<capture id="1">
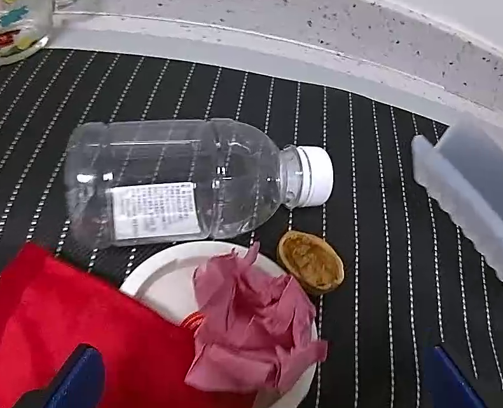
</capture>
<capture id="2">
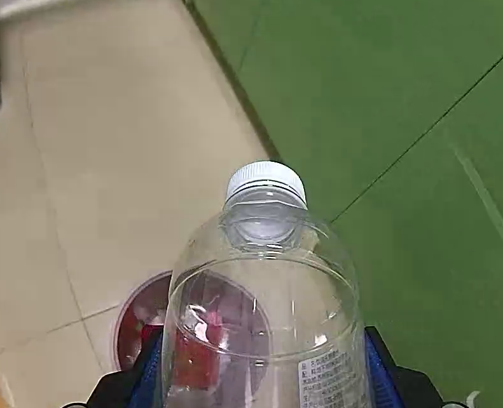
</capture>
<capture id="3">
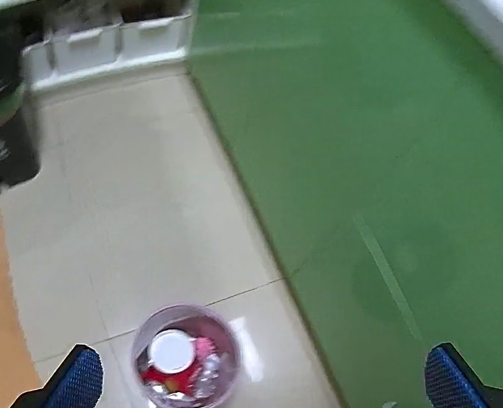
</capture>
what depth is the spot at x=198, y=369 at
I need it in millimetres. ~805 mm
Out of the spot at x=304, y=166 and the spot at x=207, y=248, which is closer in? the spot at x=304, y=166
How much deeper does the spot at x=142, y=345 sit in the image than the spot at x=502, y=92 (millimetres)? ~430 mm
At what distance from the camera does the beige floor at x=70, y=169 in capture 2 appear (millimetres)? ~717 mm
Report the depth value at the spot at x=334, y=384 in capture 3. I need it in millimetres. ~868 mm
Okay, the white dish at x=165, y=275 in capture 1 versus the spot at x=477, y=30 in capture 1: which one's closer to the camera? the white dish at x=165, y=275 in capture 1
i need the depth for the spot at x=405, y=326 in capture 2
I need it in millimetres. ~564 mm
